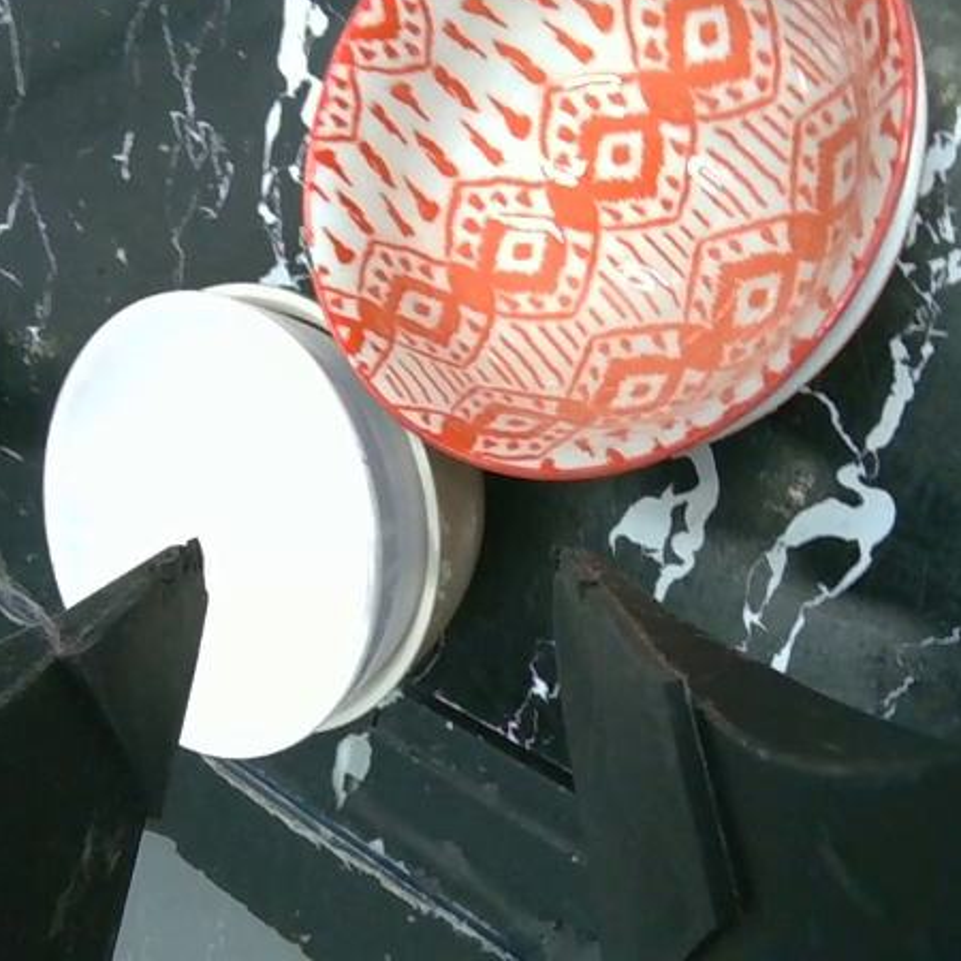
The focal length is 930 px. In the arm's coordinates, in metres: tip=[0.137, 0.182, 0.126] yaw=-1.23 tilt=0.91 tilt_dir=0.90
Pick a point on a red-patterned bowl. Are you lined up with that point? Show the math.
Red-patterned bowl: pixel (611, 193)
Going straight down, the gripper lands at: (630, 471)
Offset right in the picture ≈ 0.004 m
Offset up in the picture ≈ 0.068 m
Picture right, in the arm's axes = (cos(yaw), sin(yaw)) = (cos(-1.23), sin(-1.23)) = (0.334, -0.942)
Picture up, in the arm's axes = (-sin(yaw), cos(yaw)) = (0.942, 0.334)
Move = offset right × picture right + offset up × picture up = 0.004 × (0.334, -0.942) + 0.068 × (0.942, 0.334) = (0.065, 0.019) m
Target = tip + move = (0.137, 0.182) + (0.065, 0.019) = (0.202, 0.201) m
Distance to move = √(0.065² + 0.019²) = 0.068 m
Lined up (within 0.02 m)? 0.068 ≥ 0.02, so no
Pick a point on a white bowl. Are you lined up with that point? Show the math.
White bowl: pixel (227, 515)
Going straight down, the gripper lands at: (630, 471)
Offset right in the picture ≈ -0.064 m
Offset up in the picture ≈ -0.005 m
Picture right, in the arm's axes = (cos(yaw), sin(yaw)) = (cos(-1.23), sin(-1.23)) = (0.334, -0.942)
Picture up, in the arm's axes = (-sin(yaw), cos(yaw)) = (0.942, 0.334)
Move = offset right × picture right + offset up × picture up = -0.064 × (0.334, -0.942) + (-0.005) × (0.942, 0.334) = (-0.026, 0.059) m
Target = tip + move = (0.137, 0.182) + (-0.026, 0.059) = (0.111, 0.241) m
Distance to move = √((-0.026)² + 0.059²) = 0.064 m
Lined up (within 0.02 m)? 0.064 ≥ 0.02, so no
